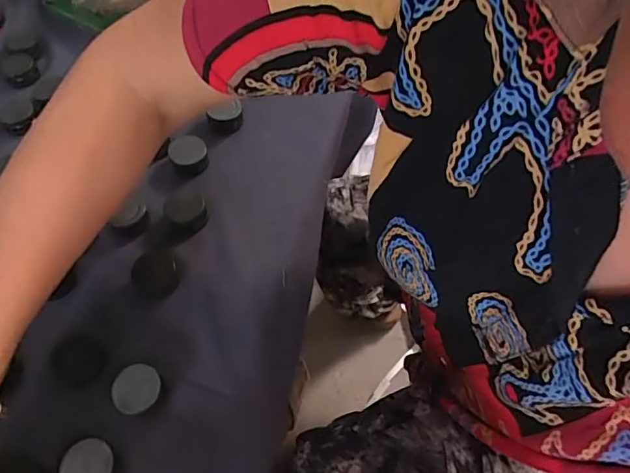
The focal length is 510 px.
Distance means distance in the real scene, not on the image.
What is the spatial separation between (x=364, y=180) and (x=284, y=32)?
30.4cm

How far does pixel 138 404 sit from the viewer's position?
1.088 feet

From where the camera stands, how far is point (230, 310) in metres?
0.381

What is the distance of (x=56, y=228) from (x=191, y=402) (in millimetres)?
147

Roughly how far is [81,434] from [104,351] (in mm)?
57

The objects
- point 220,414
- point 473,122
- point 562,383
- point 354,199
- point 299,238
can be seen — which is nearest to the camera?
point 473,122

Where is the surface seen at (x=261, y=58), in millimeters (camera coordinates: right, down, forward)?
(-28, -93, 266)

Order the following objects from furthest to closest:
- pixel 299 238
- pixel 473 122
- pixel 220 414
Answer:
pixel 299 238
pixel 220 414
pixel 473 122

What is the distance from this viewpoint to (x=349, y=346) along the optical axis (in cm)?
86.0

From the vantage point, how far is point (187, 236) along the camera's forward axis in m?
0.415

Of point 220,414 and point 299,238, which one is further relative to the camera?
point 299,238

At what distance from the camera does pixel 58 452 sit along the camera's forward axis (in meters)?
0.329

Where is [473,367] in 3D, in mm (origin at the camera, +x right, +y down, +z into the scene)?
(112, 93, 359)

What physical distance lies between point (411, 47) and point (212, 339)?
24.2cm

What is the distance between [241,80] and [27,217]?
0.143 metres

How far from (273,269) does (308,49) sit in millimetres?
191

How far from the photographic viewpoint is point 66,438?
33.3 cm

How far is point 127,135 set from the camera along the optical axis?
0.965ft

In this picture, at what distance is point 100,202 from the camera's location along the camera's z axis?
0.306 meters

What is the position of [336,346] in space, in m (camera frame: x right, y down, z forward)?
(0.036, 0.185, 0.855)

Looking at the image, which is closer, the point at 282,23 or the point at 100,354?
the point at 282,23

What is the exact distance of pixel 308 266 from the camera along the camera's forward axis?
0.410 meters
